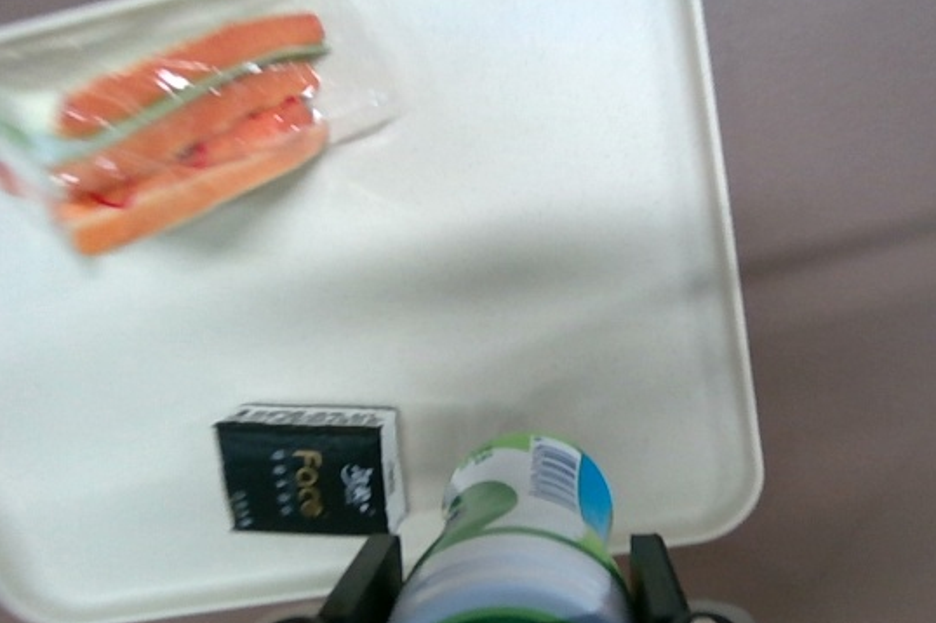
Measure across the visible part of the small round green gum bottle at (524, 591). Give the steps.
True span ≈ 4.3 cm
Edges: (402, 591), (625, 591)
Span in the image = 625 - 402 = 223 px
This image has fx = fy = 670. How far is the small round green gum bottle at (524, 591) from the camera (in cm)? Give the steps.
Depth = focal length * true span / span in the image = 670 * 4.3 / 223 = 12.9 cm
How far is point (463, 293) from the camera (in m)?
0.283
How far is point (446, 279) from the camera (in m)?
0.282
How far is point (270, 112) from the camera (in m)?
0.239
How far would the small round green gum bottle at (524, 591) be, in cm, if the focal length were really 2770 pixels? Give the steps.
Depth = focal length * true span / span in the image = 2770 * 4.3 / 223 = 53.4 cm
